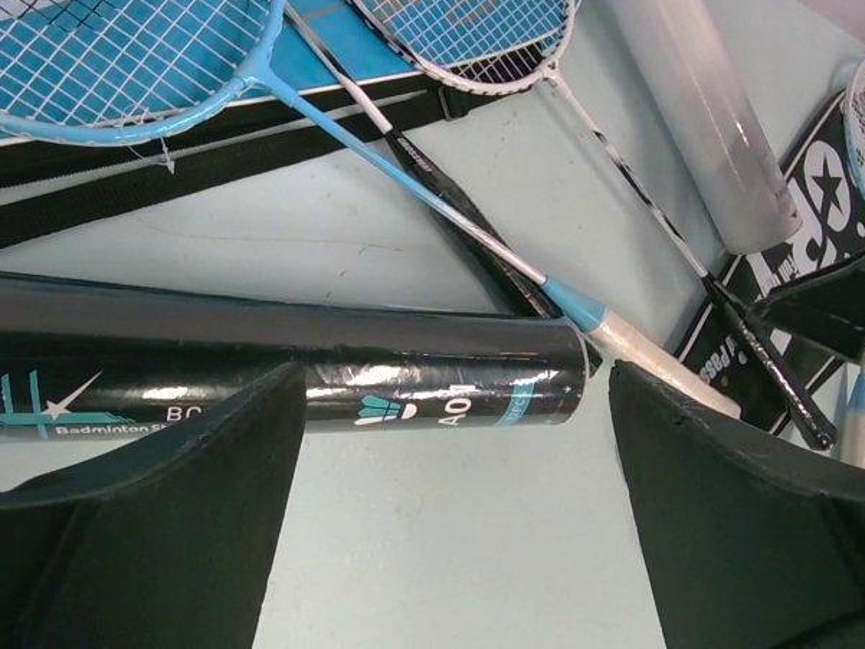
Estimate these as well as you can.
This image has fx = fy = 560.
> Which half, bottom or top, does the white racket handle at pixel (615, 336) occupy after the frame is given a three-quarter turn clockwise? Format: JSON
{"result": "top"}
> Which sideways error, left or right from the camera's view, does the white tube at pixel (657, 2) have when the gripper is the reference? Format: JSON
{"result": "right"}
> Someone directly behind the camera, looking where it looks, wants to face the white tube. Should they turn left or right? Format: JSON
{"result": "right"}
